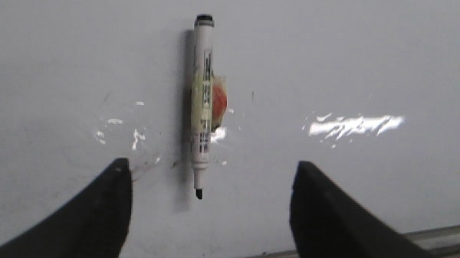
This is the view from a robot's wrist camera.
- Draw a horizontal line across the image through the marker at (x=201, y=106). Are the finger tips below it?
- Yes.
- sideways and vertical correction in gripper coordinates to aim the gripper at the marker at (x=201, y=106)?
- It's 0.8 cm left and 4.3 cm down.
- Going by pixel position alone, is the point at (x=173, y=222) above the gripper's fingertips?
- No.
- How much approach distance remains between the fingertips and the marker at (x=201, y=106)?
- Still 15.2 cm.
